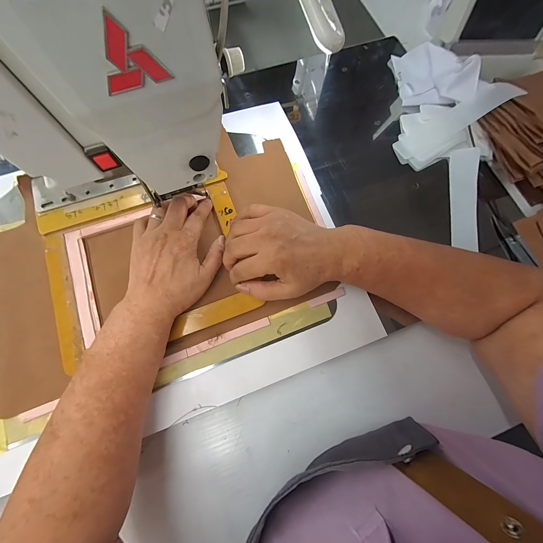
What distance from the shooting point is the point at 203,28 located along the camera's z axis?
0.436 ft

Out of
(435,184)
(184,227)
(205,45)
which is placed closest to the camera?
(205,45)

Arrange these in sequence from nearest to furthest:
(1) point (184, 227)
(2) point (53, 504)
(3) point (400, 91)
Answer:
(2) point (53, 504) → (1) point (184, 227) → (3) point (400, 91)

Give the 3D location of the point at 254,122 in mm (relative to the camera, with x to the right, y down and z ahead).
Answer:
(-25, -226, 376)

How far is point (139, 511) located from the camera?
0.262 meters

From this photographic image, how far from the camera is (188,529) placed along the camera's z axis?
0.258 metres

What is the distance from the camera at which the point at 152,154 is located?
7.80 inches

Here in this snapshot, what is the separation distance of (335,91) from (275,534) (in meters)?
0.549

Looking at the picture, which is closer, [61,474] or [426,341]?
[61,474]

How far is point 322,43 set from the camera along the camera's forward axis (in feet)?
0.656

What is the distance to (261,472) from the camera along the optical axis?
0.276 metres

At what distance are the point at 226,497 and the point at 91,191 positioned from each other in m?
0.399

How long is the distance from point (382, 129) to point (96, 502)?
53.6cm

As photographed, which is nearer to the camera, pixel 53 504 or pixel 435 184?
pixel 53 504

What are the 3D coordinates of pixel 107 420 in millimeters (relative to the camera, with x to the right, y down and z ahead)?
(-138, 125, 208)

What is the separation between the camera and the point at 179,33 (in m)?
0.131

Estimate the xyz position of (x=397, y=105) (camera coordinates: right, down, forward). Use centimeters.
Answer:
(20.1, -26.5, 39.4)

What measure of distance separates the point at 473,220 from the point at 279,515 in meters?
0.414

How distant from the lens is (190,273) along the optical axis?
277mm

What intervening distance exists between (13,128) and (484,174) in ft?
1.693

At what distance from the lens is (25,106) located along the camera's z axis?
141 mm

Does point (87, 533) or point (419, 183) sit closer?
point (87, 533)

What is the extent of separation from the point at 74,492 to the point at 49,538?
25 mm
